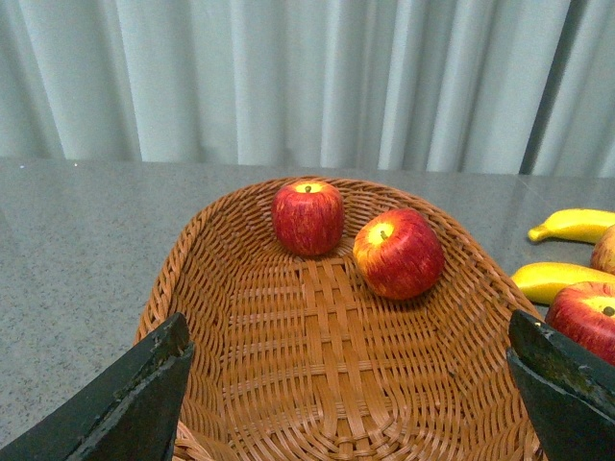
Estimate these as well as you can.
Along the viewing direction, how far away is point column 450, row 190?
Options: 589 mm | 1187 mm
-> 589 mm
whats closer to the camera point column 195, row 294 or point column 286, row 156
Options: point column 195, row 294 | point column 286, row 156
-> point column 195, row 294
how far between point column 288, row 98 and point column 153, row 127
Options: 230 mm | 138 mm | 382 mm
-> 230 mm
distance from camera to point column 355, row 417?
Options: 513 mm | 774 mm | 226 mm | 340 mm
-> 226 mm
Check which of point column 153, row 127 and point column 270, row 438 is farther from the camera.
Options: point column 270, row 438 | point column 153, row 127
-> point column 153, row 127
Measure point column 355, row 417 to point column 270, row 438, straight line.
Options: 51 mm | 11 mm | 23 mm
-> 51 mm
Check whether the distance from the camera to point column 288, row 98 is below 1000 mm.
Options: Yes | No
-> Yes
